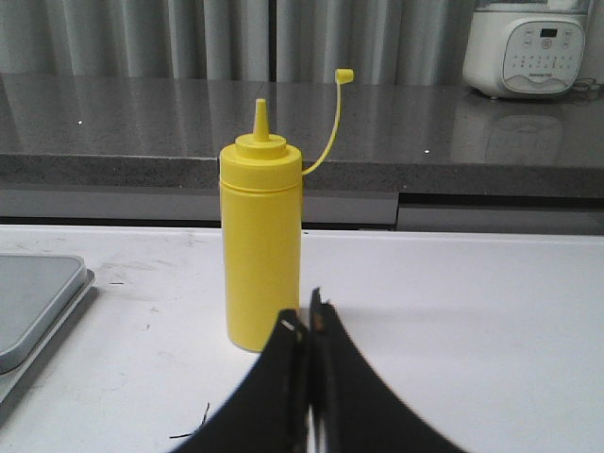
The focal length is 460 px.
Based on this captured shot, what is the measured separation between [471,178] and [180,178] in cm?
35.0

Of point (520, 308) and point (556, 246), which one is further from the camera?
point (556, 246)

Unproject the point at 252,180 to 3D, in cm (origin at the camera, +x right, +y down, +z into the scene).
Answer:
(-3.3, -2.4, 32.2)

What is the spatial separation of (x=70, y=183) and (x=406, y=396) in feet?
1.496

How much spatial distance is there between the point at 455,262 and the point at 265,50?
770mm

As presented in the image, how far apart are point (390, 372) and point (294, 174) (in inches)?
6.87

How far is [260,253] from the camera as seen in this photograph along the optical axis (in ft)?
1.131

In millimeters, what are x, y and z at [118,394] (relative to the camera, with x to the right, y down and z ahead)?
(-132, 131, 342)

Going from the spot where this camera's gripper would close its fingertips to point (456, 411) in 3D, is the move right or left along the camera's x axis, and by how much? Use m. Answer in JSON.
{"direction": "right", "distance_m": 0.109}

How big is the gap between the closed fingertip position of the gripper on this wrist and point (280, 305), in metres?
0.258

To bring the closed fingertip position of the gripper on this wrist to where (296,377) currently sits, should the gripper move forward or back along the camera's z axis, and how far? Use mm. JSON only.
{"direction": "back", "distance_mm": 35}

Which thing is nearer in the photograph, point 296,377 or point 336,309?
point 296,377

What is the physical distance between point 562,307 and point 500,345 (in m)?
0.101

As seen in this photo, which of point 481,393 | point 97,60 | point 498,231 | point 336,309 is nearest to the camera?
point 481,393

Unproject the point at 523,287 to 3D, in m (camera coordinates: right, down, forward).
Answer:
(0.232, 0.074, 0.485)

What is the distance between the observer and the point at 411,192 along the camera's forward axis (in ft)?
1.916

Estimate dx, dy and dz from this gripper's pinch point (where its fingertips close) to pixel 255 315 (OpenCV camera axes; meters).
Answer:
(-0.038, 0.048, 0.253)

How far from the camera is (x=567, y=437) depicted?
31.4cm

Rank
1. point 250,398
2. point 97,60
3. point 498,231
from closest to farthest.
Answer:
1. point 250,398
2. point 498,231
3. point 97,60

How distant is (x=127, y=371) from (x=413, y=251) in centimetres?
33.7

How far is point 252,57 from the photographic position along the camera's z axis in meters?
1.111

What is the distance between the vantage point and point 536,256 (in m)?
0.547

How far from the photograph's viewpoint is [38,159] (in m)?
0.556

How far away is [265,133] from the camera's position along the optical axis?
338 mm

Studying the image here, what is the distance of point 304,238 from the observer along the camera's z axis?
576 millimetres

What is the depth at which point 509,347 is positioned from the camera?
39.8 cm

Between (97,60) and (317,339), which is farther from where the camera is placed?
(97,60)
